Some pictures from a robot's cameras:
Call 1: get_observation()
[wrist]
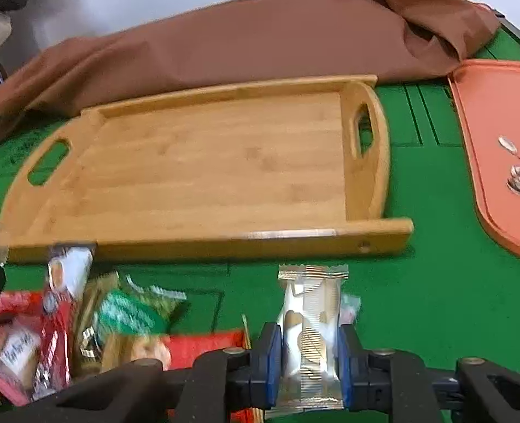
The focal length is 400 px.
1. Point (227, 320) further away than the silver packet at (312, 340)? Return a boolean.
true
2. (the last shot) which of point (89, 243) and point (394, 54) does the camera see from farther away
point (394, 54)
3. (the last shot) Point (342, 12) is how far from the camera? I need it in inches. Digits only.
20.8
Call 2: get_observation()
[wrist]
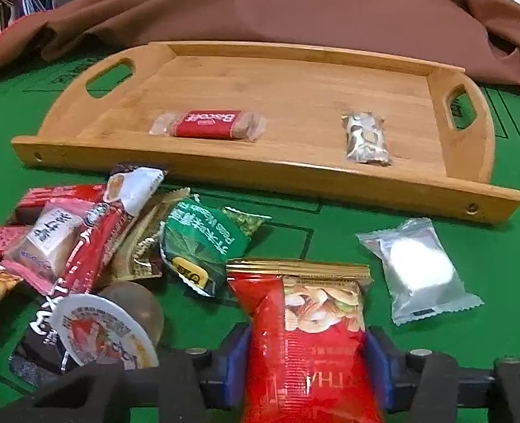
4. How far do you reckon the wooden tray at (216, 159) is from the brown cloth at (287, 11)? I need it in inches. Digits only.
13.0
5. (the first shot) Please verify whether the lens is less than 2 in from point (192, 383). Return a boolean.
false
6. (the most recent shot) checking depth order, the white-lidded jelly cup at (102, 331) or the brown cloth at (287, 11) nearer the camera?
white-lidded jelly cup
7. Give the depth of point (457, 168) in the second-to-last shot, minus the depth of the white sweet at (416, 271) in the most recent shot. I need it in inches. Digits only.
5.7
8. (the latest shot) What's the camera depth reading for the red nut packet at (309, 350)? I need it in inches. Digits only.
4.8
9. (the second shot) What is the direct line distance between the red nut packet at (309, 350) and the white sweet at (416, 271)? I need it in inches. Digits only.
3.4
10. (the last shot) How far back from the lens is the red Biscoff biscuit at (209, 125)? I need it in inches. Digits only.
11.9
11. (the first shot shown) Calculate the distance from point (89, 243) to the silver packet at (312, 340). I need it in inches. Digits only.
8.6
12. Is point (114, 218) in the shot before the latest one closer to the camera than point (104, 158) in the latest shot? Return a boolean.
false
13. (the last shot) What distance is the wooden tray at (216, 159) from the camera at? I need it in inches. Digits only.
9.9
